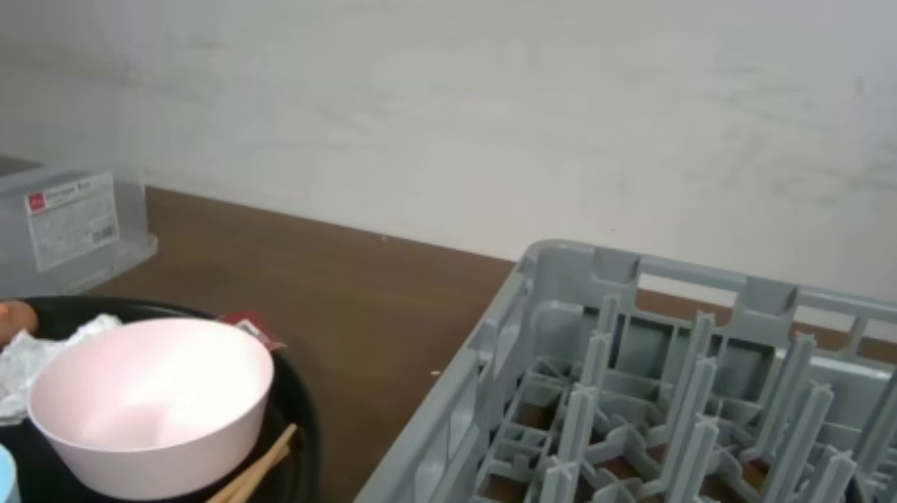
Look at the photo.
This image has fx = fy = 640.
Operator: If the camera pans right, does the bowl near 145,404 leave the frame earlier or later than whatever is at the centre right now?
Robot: earlier
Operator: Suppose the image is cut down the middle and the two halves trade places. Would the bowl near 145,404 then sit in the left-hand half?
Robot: no
